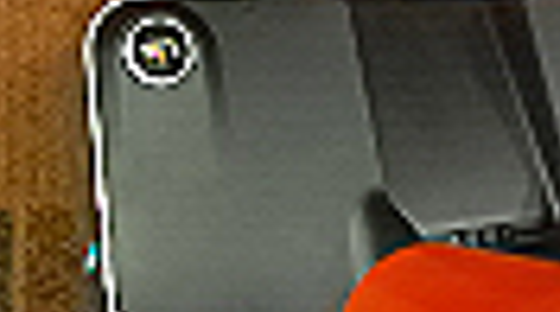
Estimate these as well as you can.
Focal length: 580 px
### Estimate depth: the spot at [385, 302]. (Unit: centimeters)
about 15.7 cm

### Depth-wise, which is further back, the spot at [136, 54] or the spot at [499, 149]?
the spot at [499, 149]

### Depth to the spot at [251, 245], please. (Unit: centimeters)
about 44.2 cm

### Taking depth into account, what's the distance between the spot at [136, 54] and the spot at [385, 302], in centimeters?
about 33.5 cm

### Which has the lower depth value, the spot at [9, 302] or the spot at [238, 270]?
the spot at [238, 270]

